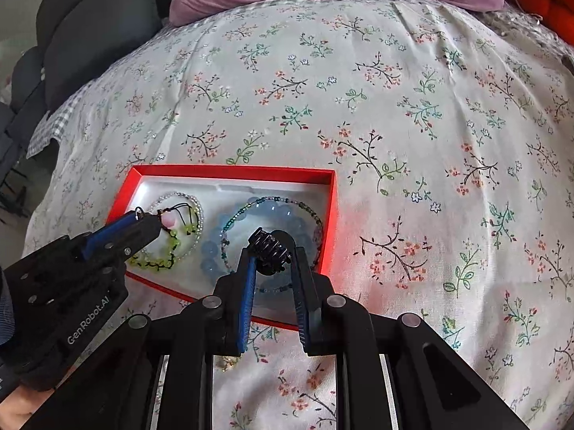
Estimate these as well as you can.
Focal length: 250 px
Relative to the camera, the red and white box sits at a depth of 18.1 cm.
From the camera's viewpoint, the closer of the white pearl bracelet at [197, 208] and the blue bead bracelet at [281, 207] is the blue bead bracelet.
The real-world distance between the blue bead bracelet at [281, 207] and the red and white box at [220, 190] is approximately 5.3 cm.
